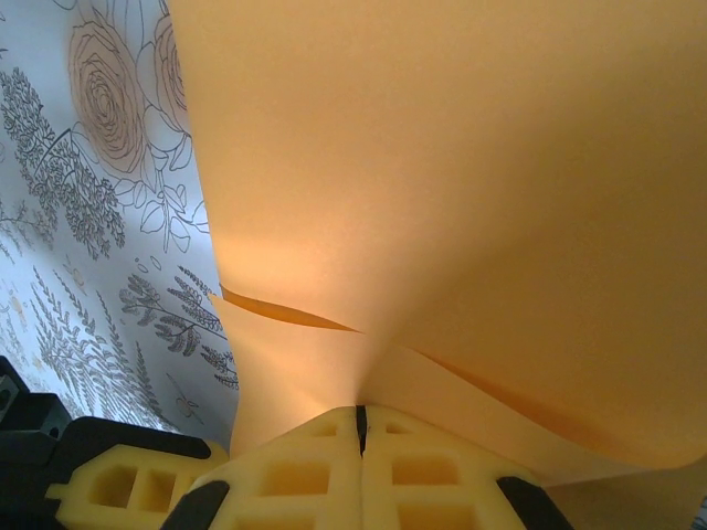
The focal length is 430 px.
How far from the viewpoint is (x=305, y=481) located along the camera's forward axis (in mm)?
71

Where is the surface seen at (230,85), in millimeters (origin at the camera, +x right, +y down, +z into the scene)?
(-24, -34, 82)

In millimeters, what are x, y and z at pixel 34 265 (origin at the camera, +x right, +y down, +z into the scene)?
(-158, 0, 209)

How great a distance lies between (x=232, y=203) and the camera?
0.094 metres

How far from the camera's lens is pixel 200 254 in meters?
0.113

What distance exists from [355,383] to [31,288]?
221 millimetres

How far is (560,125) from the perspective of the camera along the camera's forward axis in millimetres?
55

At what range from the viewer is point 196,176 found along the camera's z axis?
10.3cm

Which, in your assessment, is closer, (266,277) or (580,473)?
(580,473)

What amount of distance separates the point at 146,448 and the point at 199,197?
0.074 m

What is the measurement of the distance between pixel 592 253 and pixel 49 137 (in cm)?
17.0

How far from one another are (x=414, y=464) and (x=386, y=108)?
58 millimetres

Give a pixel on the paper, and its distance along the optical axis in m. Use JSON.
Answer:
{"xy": [442, 166], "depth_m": 0.066}

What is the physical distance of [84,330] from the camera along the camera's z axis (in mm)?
196

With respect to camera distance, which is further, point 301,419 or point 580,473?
point 301,419

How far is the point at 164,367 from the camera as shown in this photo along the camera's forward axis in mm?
154

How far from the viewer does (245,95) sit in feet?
0.265
